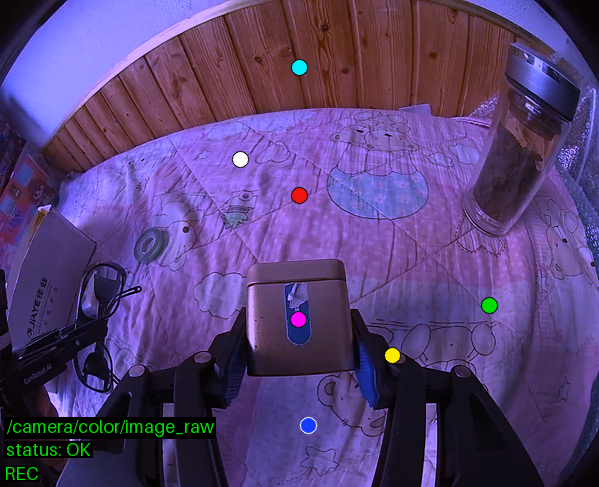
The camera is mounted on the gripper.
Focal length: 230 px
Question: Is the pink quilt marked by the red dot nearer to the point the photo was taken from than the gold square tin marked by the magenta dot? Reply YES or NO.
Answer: NO

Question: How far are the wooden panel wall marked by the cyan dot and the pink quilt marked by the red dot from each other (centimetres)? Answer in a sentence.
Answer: They're about 23.3 centimeters apart.

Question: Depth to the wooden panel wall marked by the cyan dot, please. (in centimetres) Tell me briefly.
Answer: 27.6 centimeters from the camera.

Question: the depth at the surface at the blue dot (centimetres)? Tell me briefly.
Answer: Depth: 13.5 centimeters.

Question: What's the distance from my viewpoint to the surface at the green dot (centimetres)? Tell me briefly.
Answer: Depth: 14.5 centimeters.

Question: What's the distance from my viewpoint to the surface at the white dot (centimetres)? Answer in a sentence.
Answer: I'd say 29.4 centimeters.

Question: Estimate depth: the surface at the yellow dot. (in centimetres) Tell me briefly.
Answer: 7.5 centimeters or so.

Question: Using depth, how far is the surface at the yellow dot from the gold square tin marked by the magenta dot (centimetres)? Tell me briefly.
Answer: Just about 4.1 centimeters.

